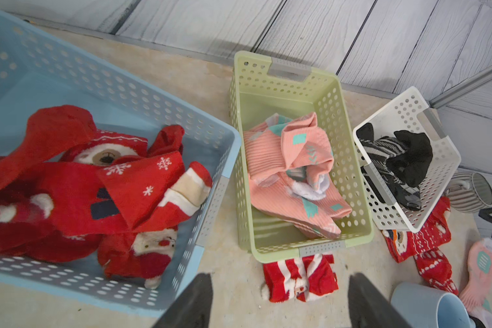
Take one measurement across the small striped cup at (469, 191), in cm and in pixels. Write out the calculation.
Actual size ~ 9.4 cm
Edges: (469, 172), (469, 212)
Apparent size = 212 - 172 = 40 px
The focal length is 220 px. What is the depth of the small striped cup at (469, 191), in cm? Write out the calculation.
Distance from the camera = focal length * actual size / apparent size = 220 * 9.4 / 40 = 51.7 cm
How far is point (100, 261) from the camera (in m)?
0.25
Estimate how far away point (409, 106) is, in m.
0.55
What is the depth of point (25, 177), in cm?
22.7
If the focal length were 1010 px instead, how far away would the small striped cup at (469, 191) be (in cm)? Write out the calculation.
Distance from the camera = focal length * actual size / apparent size = 1010 * 9.4 / 40 = 237.3 cm
